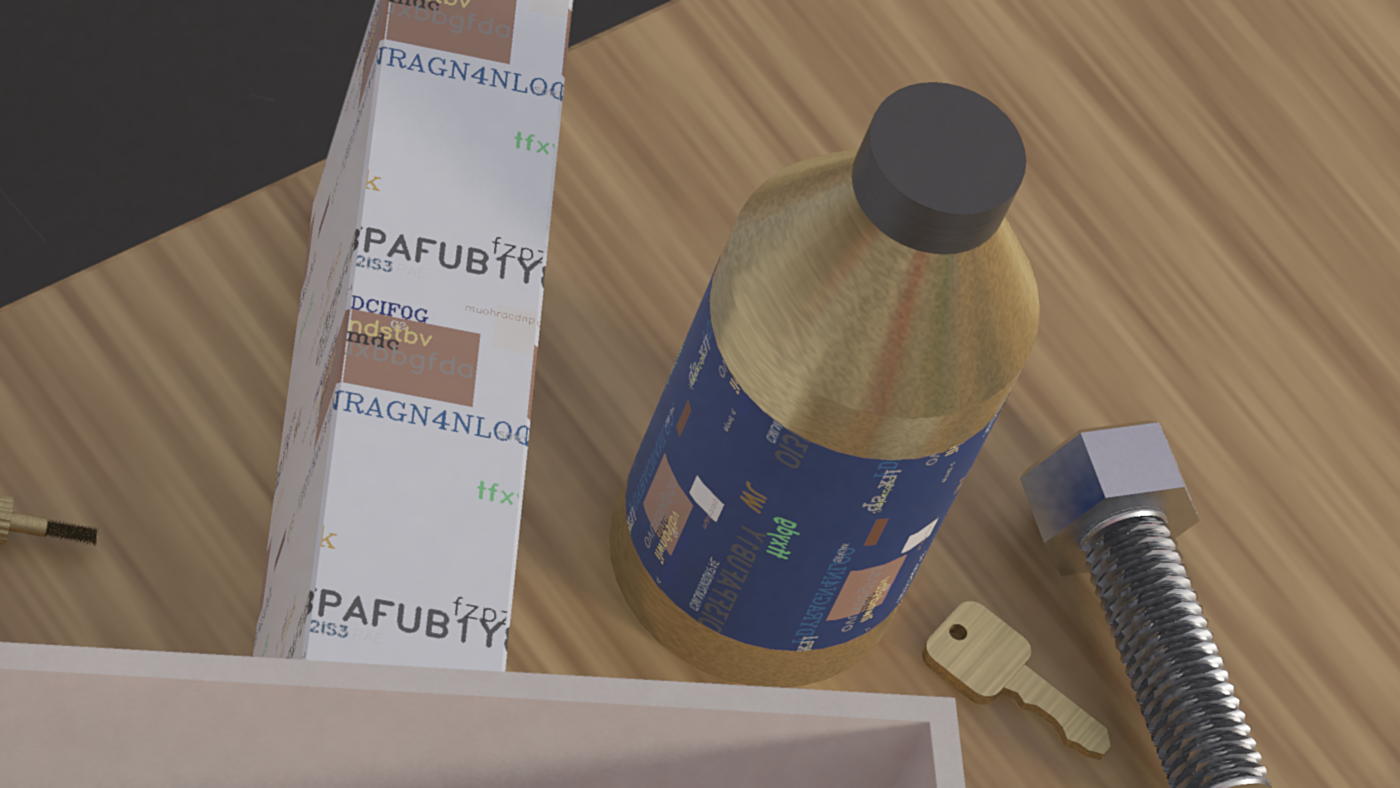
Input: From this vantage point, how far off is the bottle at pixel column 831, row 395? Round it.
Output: The camera is 0.98 m from the bottle at pixel column 831, row 395.
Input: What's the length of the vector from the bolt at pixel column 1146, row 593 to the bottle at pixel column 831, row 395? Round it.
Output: Close to 0.12 m.
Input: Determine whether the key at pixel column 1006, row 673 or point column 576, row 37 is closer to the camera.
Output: The closer one is the key at pixel column 1006, row 673.
